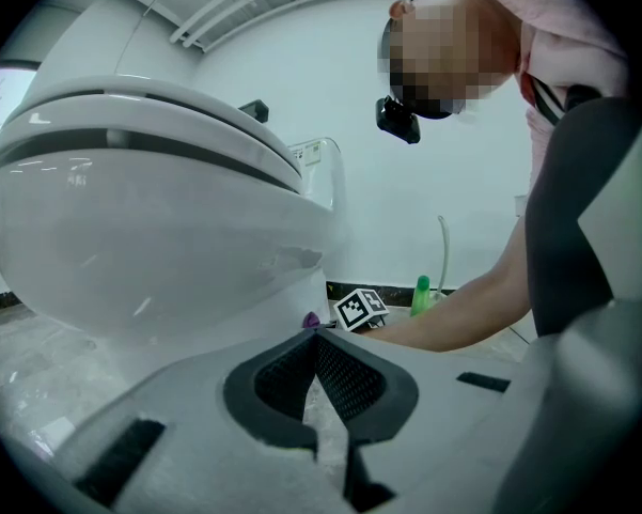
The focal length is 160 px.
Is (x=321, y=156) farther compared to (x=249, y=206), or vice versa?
(x=321, y=156)

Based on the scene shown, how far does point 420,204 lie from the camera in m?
0.62

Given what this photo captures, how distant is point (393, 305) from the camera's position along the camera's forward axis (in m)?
0.71

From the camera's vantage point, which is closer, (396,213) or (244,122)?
(244,122)

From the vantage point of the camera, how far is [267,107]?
71.2 centimetres

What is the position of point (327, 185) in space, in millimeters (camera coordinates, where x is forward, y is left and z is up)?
(374, -17, 176)

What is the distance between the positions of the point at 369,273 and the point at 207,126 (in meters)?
0.74

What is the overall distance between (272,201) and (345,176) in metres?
0.64

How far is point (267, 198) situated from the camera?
152 millimetres

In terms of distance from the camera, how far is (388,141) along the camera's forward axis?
0.61 meters

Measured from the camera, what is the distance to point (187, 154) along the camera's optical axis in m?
0.07

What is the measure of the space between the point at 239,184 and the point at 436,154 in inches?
32.76

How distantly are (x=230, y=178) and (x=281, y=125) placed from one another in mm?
925

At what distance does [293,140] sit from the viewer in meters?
0.72

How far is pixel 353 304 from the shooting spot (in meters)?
0.31

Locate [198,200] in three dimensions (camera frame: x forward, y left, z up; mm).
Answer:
(89, 84, 38)

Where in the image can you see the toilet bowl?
(152, 245)

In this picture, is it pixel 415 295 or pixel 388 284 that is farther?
pixel 388 284
